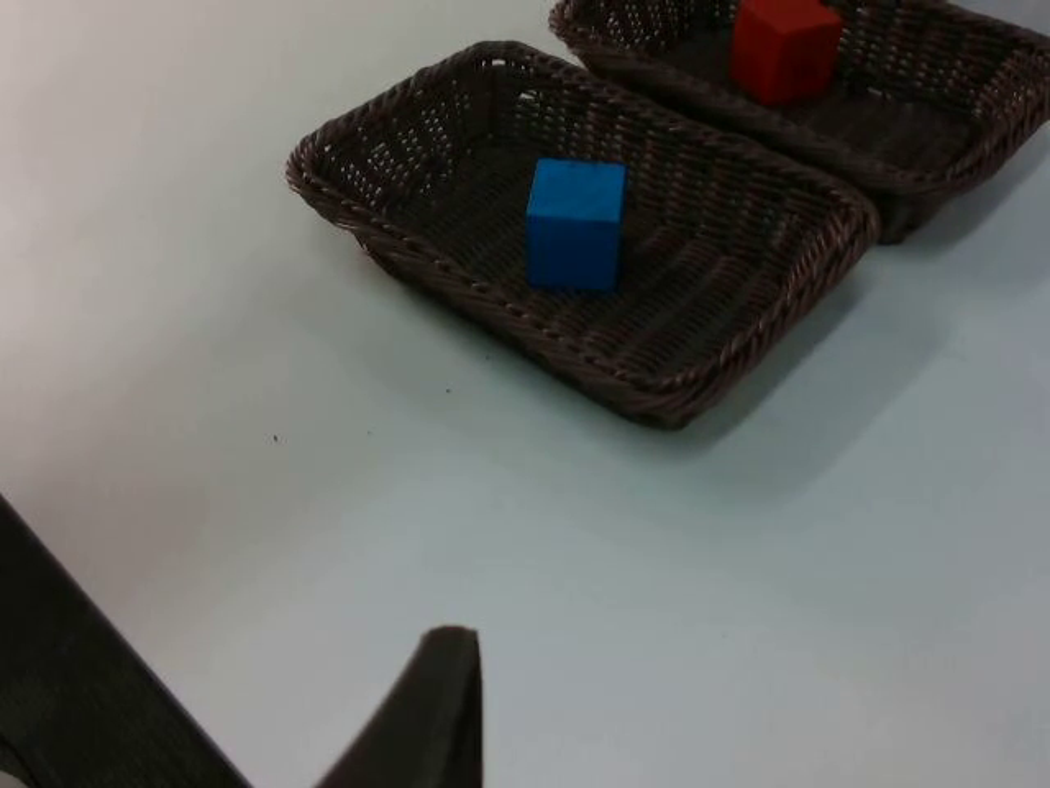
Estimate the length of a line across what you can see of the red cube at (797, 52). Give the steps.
Physical size ≈ 6.5 cm
Edge pixels: (732, 52), (835, 52)
Size in the image = 835 - 732 = 103 px
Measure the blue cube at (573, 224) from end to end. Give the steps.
Physical size ≈ 6.9 cm
Edge pixels: (568, 287), (579, 161)
Size in the image = √((579 - 568)² + (287 - 161)²) = 126 px
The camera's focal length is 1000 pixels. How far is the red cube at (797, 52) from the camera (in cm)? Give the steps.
Distance from the camera = focal length × physical size / size in the image = 1000 × 6.5 / 103 = 63.1 cm
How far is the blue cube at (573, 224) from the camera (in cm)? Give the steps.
Distance from the camera = focal length × physical size / size in the image = 1000 × 6.9 / 126 = 54.8 cm
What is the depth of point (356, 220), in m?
0.528
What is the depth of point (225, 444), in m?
0.509
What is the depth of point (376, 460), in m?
0.499
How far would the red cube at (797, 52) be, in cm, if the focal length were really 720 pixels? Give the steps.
Distance from the camera = focal length × physical size / size in the image = 720 × 6.5 / 103 = 45.4 cm
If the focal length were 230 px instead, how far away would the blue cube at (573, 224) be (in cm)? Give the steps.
Distance from the camera = focal length × physical size / size in the image = 230 × 6.9 / 126 = 12.6 cm
